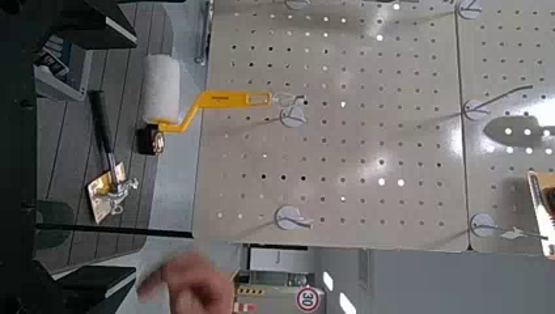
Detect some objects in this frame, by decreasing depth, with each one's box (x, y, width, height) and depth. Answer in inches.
1. beige pegboard: [458, 0, 97, 254], 17.7 in
2. metal pegboard hook: [462, 85, 71, 37], 16.9 in
3. metal pegboard hook: [280, 106, 28, 22], 16.7 in
4. beige pegboard: [194, 0, 275, 251], 16.4 in
5. metal pegboard hook: [470, 213, 78, 28], 15.7 in
6. metal pegboard hook: [275, 205, 38, 25], 15.7 in
7. yellow paint roller: [136, 55, 136, 101], 13.3 in

